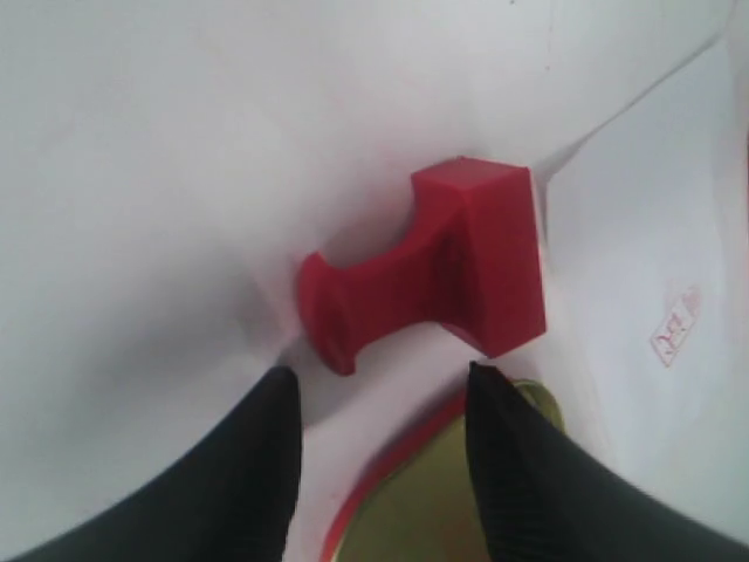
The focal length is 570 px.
the red stamp at pixel <439, 264> distance (gripper tips): 33 millimetres
left-right and up-down from the tool axis to the white paper at pixel <655, 234>: right 94 millimetres, up 10 millimetres
three-part TCP move to the open gold tin lid at pixel <457, 493>: right 22 millimetres, down 48 millimetres, forward 28 millimetres
TCP approach offset of the white paper at pixel <655, 234>: 85 millimetres
